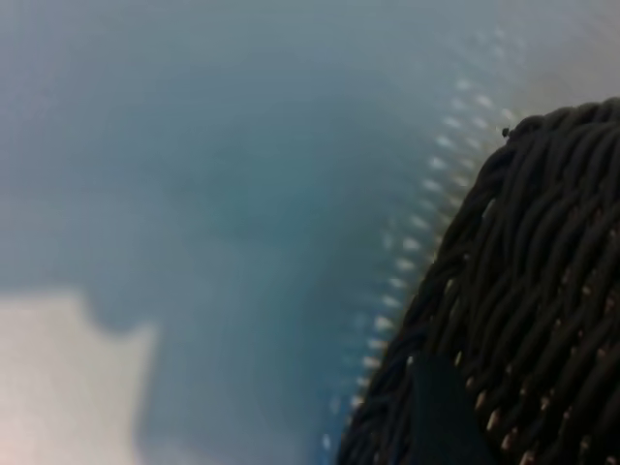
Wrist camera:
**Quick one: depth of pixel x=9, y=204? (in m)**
0.127 metres

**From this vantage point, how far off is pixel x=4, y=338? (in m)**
0.127 metres

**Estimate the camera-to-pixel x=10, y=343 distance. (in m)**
0.128 metres

